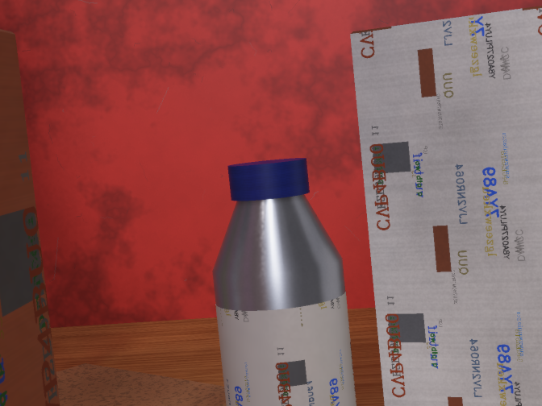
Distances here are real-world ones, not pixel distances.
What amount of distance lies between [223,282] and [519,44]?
135 mm

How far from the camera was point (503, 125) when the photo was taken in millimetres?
349

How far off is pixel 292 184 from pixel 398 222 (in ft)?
0.142

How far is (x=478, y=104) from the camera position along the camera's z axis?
352 mm

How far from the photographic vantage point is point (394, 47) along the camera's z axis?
14.25 inches

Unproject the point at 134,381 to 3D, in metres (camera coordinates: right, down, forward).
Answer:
(-0.064, 0.083, 0.459)

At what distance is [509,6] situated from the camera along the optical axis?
68.5 cm

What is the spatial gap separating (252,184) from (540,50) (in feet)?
0.367

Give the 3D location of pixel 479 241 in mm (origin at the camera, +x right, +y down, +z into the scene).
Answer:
(76, 14, 357)

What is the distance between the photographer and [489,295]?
1.175ft

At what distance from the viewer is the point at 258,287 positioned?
1.157ft

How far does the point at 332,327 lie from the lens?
0.360 m

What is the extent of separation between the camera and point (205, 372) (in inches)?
22.88

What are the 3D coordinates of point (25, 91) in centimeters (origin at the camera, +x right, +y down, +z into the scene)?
(-18.8, -8.6, 75.5)

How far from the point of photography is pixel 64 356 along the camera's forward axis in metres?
0.663

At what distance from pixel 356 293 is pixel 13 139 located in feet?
1.614
